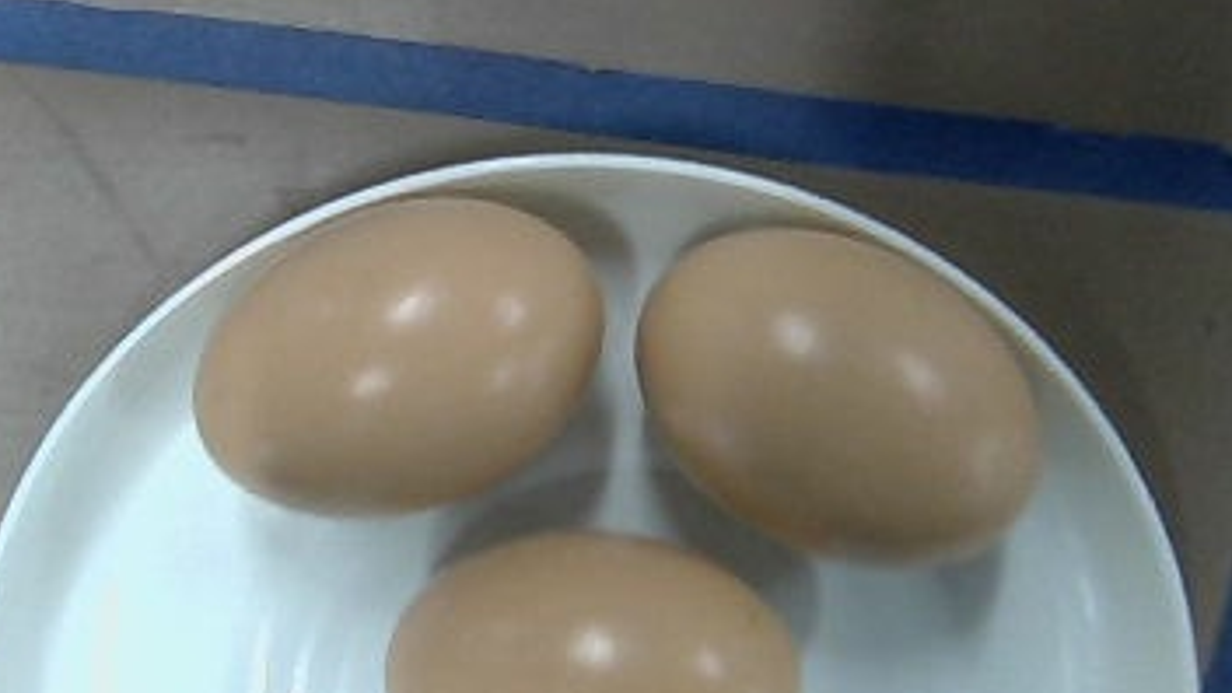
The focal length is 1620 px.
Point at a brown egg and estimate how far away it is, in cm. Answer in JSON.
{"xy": [404, 362], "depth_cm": 20.8}
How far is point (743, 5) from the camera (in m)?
0.231
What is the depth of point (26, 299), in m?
0.246
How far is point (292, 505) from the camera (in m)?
0.218
